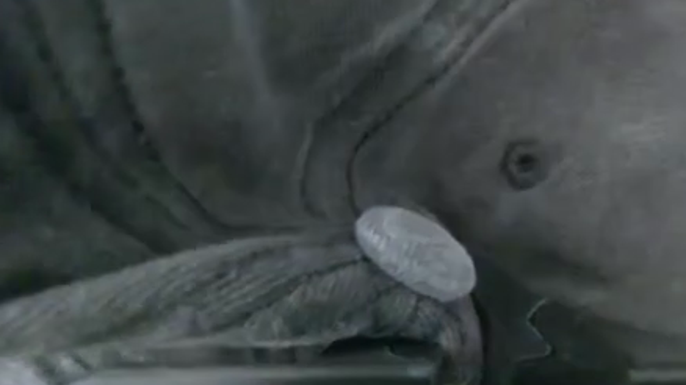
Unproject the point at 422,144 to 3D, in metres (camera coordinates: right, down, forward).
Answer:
(0.019, -0.012, 0.121)

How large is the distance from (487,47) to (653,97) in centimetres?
4.2

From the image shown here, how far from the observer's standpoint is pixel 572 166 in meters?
0.117

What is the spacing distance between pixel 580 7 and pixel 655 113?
3.1 cm

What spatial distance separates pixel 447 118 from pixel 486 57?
0.056ft

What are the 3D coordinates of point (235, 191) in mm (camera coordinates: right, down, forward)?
(-27, 0, 134)

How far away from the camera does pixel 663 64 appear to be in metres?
0.113

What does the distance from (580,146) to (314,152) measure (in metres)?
0.065

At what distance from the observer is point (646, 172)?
116 mm

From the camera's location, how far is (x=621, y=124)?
0.115m

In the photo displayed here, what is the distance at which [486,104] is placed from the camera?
4.64 inches

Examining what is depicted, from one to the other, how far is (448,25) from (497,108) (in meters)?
0.023

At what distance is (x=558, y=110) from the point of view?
116 mm

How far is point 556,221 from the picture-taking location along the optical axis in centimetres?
11.8

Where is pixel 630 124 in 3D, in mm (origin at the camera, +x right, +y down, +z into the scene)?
(69, -16, 115)

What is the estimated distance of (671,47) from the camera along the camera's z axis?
11.3 cm

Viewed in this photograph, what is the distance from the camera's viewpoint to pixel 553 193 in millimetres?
118

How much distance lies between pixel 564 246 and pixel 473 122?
37 millimetres
